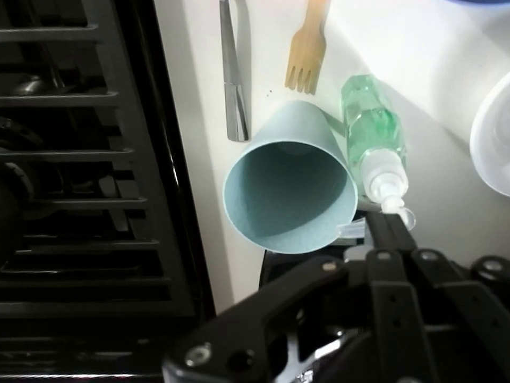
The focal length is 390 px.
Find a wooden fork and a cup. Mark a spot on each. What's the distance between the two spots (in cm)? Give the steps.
Wooden fork: pixel (308, 43), depth: about 32.8 cm
Cup: pixel (289, 189), depth: about 33.5 cm
Offset across the image: about 12.4 cm
Depth offset = 33.5 - 32.8 = 0.7 cm
Total distance = sqrt(offset across the image^2 + depth offset^2) = sqrt(12.4^2 + 0.7^2) = 12.4 cm
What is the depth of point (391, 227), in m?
0.151
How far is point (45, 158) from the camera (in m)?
0.354
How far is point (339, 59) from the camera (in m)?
0.336
